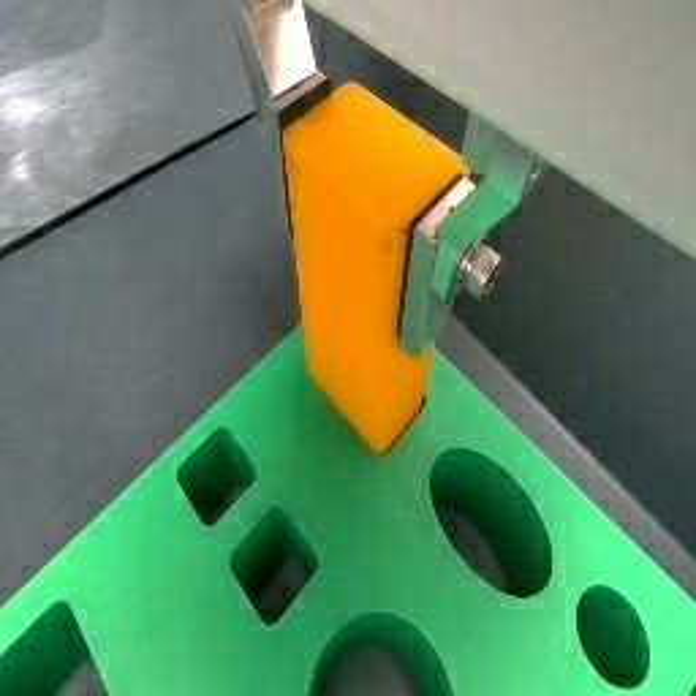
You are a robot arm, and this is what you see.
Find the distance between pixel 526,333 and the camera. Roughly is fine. 26cm
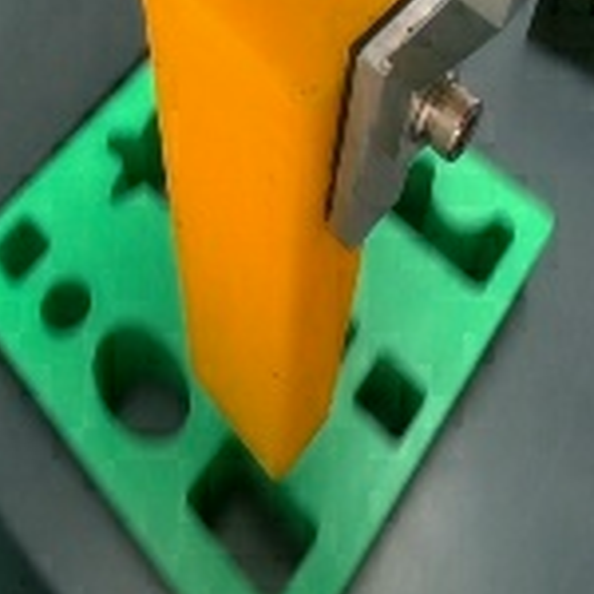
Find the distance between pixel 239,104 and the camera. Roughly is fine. 12cm
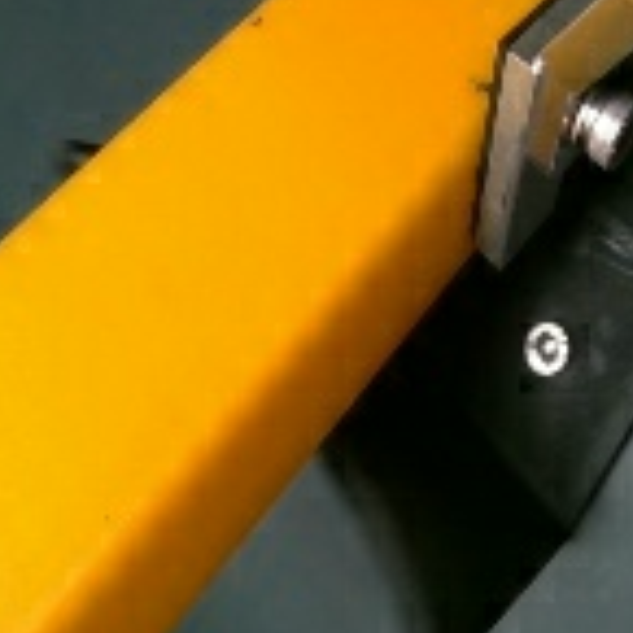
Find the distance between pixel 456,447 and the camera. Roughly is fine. 16cm
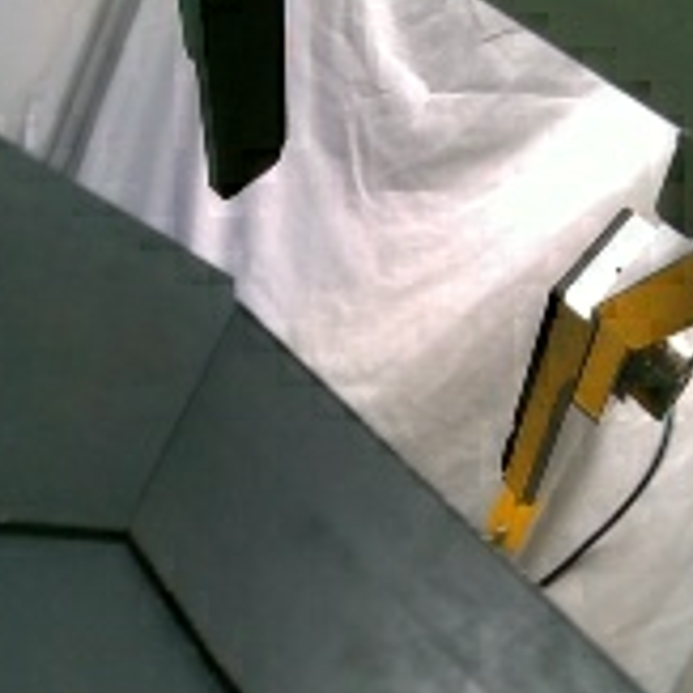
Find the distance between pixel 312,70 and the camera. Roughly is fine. 84cm
